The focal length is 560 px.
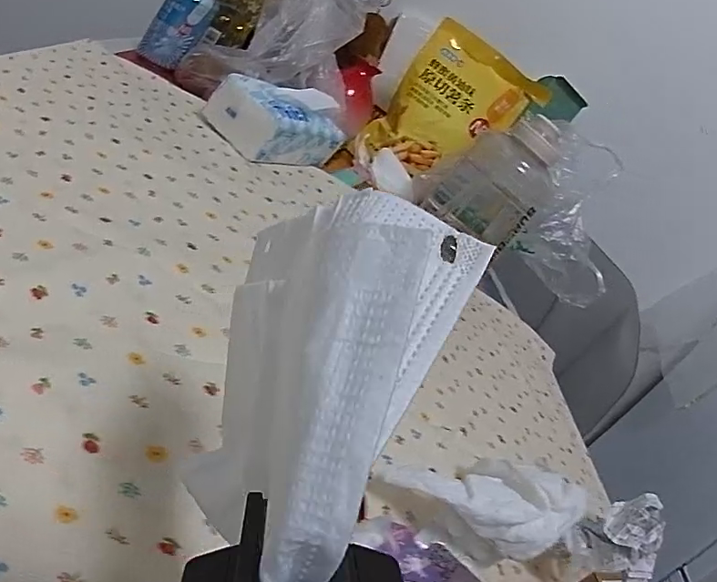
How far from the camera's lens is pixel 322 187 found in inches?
23.54

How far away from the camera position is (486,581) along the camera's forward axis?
10.40 inches

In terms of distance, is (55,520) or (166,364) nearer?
(55,520)

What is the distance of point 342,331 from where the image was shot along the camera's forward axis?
0.091m

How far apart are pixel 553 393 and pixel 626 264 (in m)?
0.760

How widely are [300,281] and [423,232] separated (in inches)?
0.96

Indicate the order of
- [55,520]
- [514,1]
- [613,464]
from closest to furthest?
[55,520], [514,1], [613,464]

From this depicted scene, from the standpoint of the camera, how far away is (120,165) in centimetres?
35.6

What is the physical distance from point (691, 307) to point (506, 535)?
1286mm

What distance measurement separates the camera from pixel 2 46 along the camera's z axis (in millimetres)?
920

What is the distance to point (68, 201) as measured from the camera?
0.281m

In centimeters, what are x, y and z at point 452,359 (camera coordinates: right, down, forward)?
(7.9, 5.6, 46.5)

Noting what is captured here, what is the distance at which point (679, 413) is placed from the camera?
1.237 m

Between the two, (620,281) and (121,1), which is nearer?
(121,1)

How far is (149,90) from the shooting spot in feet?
1.744

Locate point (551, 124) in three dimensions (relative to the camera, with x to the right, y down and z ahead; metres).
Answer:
(0.240, -0.209, 0.645)

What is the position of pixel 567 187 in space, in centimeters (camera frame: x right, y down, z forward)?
(29.1, -14.9, 73.5)

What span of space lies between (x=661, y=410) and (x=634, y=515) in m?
1.113

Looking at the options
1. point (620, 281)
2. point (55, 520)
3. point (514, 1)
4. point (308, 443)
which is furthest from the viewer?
point (620, 281)

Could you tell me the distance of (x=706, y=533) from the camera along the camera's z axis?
39.20 inches

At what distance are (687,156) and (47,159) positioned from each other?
4.144 feet

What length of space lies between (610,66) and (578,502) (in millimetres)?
1046
